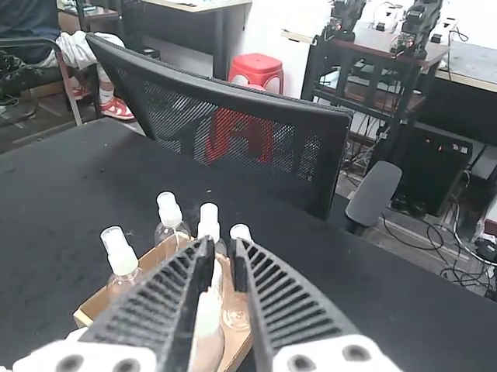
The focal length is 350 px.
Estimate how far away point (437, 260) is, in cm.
128.0
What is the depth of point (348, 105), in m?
1.135
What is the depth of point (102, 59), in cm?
54.4
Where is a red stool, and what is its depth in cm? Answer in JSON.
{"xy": [256, 74], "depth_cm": 179.6}
